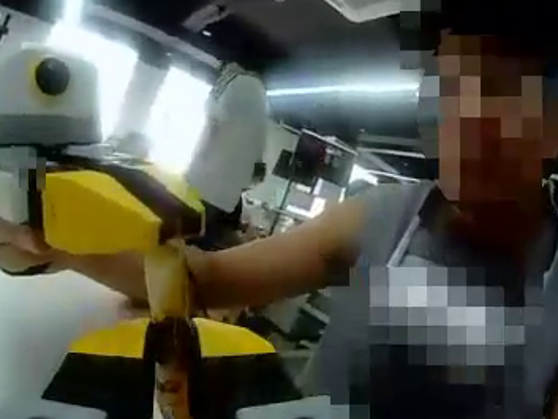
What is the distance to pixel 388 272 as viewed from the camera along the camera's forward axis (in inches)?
14.40

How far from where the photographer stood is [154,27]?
3.87 m

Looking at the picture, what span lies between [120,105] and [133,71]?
0.57 meters

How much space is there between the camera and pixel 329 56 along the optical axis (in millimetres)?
3652

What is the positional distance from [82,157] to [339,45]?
12.154 ft

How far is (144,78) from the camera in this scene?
4.57 meters

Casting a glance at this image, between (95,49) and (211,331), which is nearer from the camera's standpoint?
(211,331)

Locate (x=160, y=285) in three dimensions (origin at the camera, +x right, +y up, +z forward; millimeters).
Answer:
(-36, -25, 100)

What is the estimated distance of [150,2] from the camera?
3.28m

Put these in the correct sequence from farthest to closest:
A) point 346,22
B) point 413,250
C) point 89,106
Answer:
1. point 346,22
2. point 413,250
3. point 89,106

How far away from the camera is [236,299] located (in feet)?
1.47

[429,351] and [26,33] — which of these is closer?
[429,351]

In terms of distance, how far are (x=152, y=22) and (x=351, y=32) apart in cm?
269.9

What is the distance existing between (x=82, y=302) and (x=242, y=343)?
29.9 centimetres

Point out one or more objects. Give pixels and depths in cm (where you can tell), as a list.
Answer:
- coffee pouch [168, 345]: 9.9 cm
- person [460, 329]

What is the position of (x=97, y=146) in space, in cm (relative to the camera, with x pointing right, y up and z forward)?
(-10.4, 3.6, 17.0)

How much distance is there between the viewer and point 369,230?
423mm

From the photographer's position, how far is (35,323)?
228 mm
